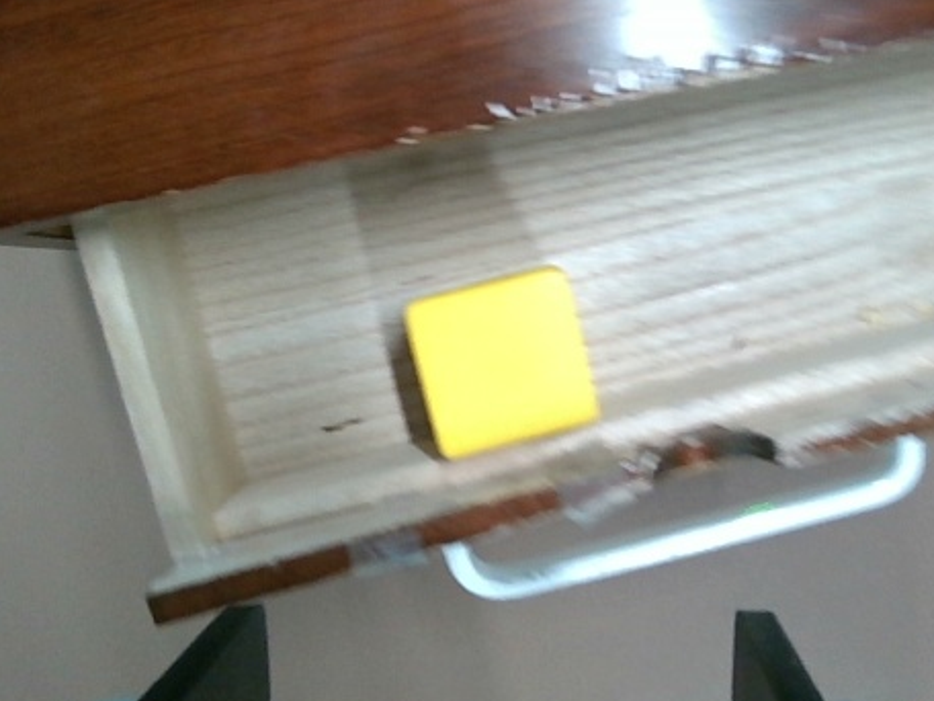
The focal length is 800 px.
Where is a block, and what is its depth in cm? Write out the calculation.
Position in the image: (496, 359)
Endpoints: (418, 383), (585, 342)
Size in pixels = sqrt((585 - 418)^2 + (383 - 342)^2) = 172 px
Real size ≈ 5.1 cm
Distance = focal length * real size / size in pixels = 800 * 5.1 / 172 = 23.7 cm
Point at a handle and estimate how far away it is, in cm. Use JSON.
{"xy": [724, 533], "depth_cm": 27.5}
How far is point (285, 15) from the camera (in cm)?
18.8
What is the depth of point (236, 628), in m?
0.14
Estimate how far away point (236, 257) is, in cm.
27.4
